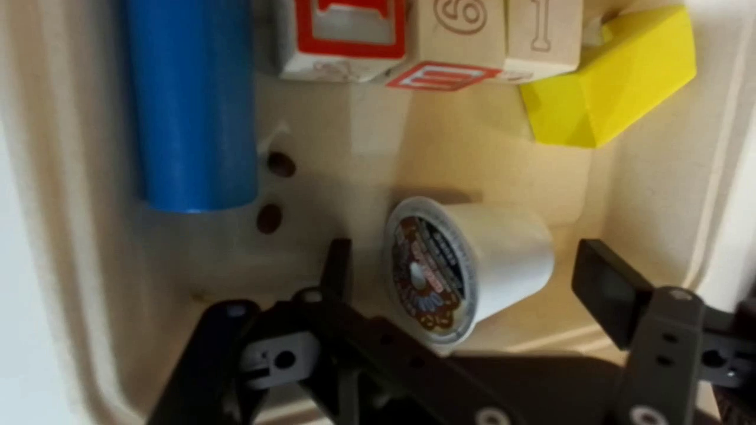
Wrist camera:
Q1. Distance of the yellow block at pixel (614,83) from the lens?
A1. 15.4 cm

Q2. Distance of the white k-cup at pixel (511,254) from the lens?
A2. 13.5 cm

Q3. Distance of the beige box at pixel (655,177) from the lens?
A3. 19.9 cm

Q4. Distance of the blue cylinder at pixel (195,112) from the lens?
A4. 10.9 cm

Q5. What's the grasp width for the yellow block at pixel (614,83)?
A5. 3.3 cm

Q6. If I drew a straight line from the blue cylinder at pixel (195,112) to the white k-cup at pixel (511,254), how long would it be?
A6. 9.8 cm

